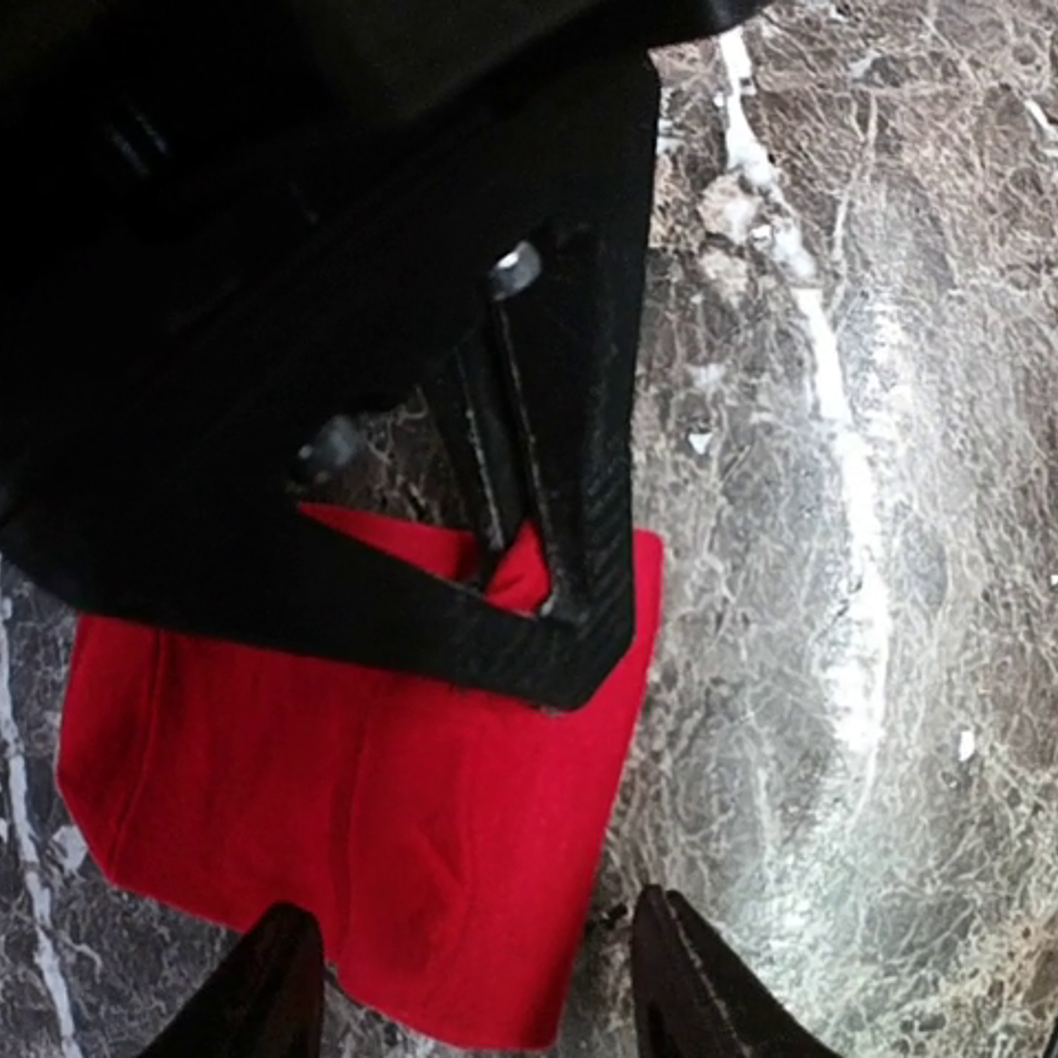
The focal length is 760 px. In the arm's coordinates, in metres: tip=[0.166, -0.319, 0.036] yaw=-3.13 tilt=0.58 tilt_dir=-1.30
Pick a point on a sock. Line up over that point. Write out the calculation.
Sock: pixel (369, 838)
Spot straight below the gripper: (483, 911)
Offset right in the picture ≈ -0.016 m
Offset up in the picture ≈ 0.010 m
Picture right, in the arm's axes = (cos(yaw), sin(yaw)) = (cos(-3.13), sin(-3.13)) = (-1.000, -0.012)
Picture up, in the arm's axes = (-sin(yaw), cos(yaw)) = (0.012, -1.000)
Move = offset right × picture right + offset up × picture up = -0.016 × (-1.000, -0.012) + 0.010 × (0.012, -1.000) = (0.016, -0.010) m
New position = tip + move = (0.166, -0.319) + (0.016, -0.010) = (0.182, -0.329) m
Length of the move = √(0.016² + (-0.010)²) = 0.019 m
Lined up to begin with (within 0.02 m)? 0.019 < 0.02, so yes
